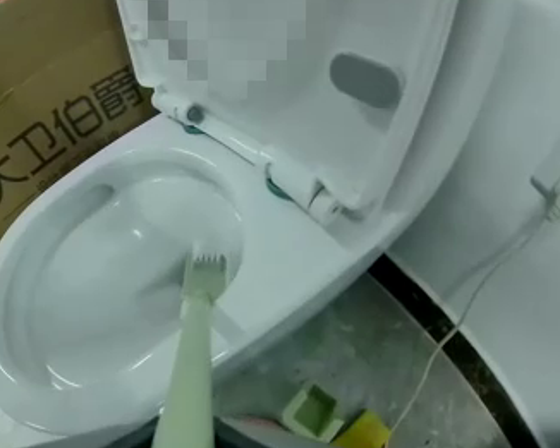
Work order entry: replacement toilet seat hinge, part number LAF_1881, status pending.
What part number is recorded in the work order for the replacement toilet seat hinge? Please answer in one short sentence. The recorded part number is LAF_1881.
Is the point at 71,320 more than 20 centimetres from where the picture was taken? True or false? True
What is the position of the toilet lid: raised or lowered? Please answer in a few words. The lid is raised.
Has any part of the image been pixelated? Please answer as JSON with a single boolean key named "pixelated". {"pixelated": true}
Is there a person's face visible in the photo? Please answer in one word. No
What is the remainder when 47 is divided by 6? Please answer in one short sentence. The remainder is 5.
